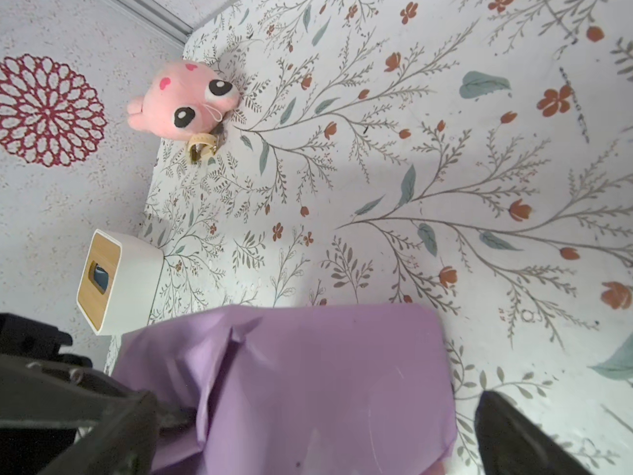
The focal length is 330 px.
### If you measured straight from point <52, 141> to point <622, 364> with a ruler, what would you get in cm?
~75.1 cm.

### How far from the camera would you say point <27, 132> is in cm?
~53.5 cm.

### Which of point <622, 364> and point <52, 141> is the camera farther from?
Point <52, 141>.

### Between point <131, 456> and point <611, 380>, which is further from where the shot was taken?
Point <611, 380>.

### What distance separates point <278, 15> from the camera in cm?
~40.2 cm.

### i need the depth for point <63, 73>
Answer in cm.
~55.6 cm.

